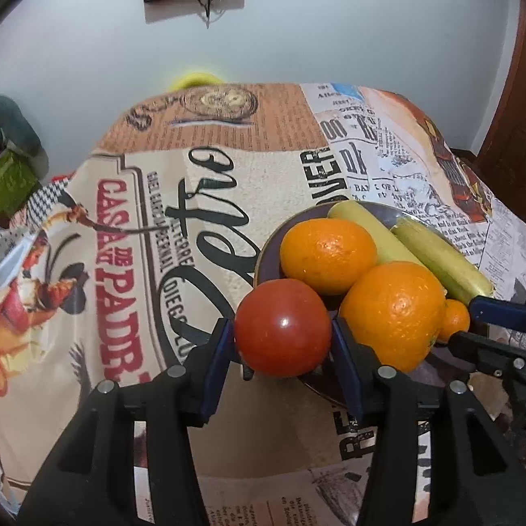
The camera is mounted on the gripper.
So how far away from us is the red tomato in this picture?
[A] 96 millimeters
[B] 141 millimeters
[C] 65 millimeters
[A] 96 millimeters
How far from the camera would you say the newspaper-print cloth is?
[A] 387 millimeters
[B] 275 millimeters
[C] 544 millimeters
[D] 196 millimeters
[D] 196 millimeters
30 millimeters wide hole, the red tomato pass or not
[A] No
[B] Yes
[A] No
